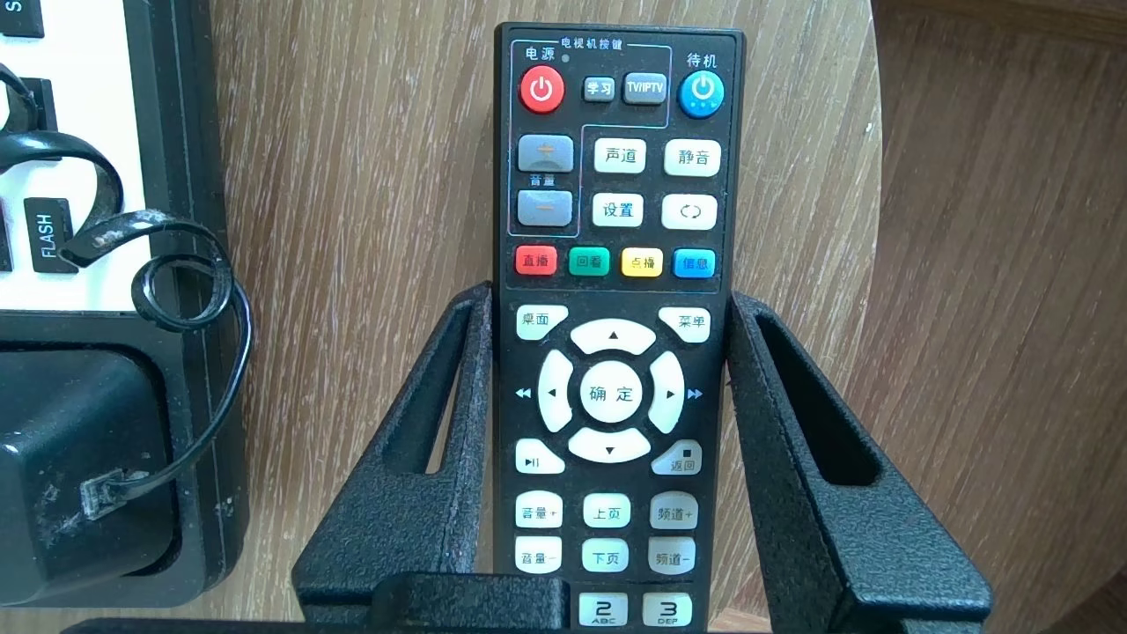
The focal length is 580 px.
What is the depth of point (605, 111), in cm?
10.8
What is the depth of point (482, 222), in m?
0.142
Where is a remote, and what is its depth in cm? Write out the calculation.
Position in the image: (615, 369)
Edges: (495, 324), (722, 331)
Apparent span = √((722 - 495)² + (331 - 324)²) = 227 px
Physical span ≈ 4.5 cm
Depth = focal length · physical span / apparent span = 580 · 4.5 / 227 = 11.5 cm
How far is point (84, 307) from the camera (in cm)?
12.4
